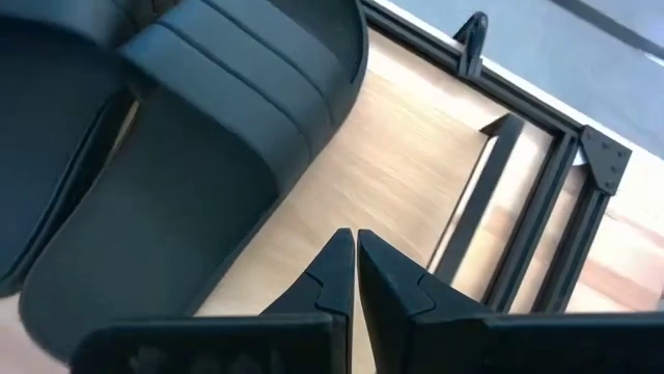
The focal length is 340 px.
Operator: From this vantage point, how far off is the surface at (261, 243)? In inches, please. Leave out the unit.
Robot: 8.5
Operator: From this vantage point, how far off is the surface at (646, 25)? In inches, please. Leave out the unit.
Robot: 55.8
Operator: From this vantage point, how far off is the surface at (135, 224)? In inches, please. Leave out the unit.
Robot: 7.5
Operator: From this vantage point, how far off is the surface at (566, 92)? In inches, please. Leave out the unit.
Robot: 52.6
